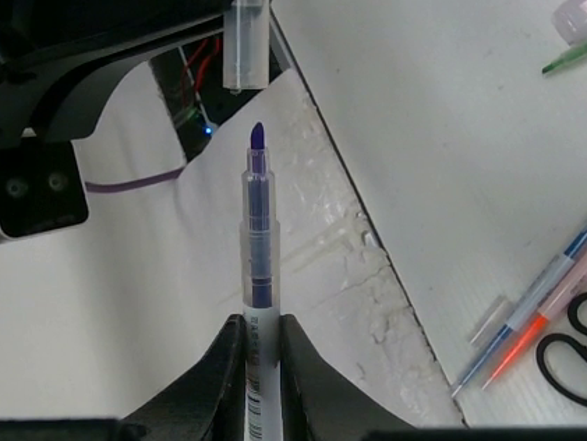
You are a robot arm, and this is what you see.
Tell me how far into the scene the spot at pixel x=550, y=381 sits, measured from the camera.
Approx. 28.9 centimeters
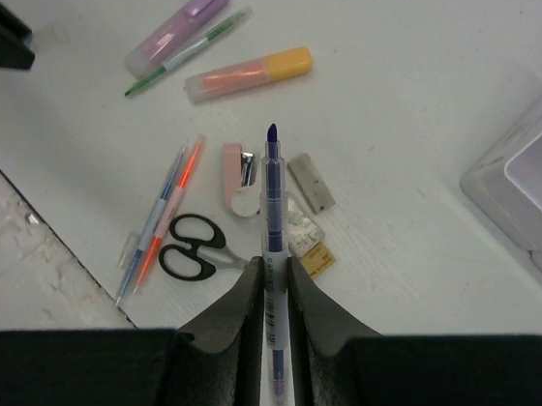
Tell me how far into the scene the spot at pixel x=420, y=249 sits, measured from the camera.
Approx. 34.7 centimeters
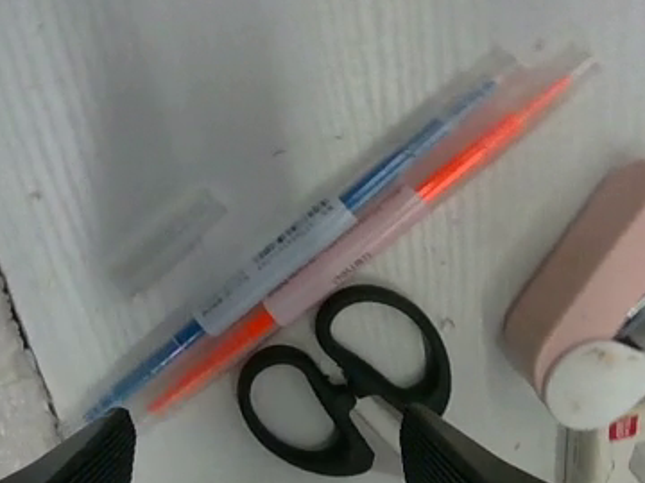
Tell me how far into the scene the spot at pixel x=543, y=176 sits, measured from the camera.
Approx. 19.0 centimeters
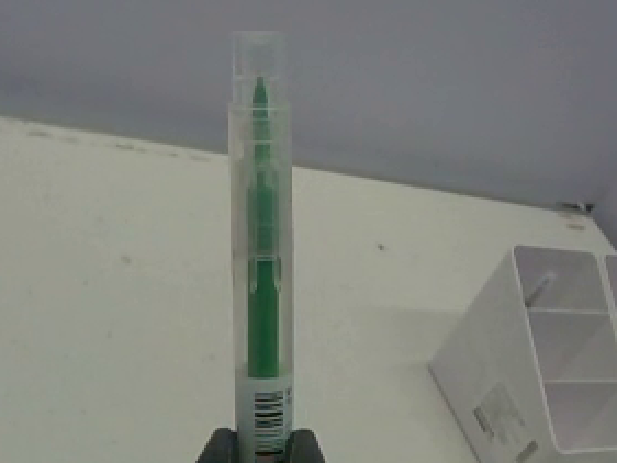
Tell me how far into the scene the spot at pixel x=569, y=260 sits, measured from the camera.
Approx. 67.6 centimeters
